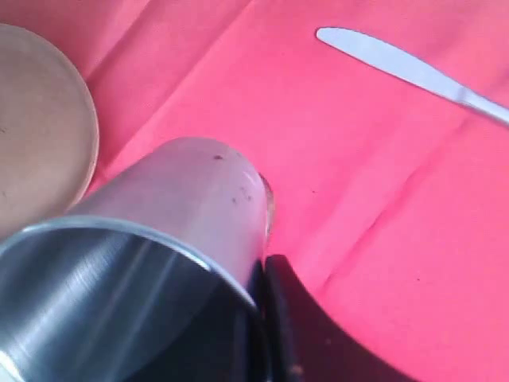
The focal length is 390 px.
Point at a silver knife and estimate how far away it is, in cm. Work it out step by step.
Position in the image: (398, 67)
Endpoints: (410, 83), (420, 60)
Apparent span = √((420 - 410)² + (83 - 60)²) = 25 px
Actual span ≈ 1.6 cm
Depth = focal length · actual span / apparent span = 390 · 1.6 / 25 = 25.0 cm
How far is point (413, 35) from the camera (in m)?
0.254
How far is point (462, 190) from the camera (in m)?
0.251
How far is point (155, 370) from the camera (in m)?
0.064
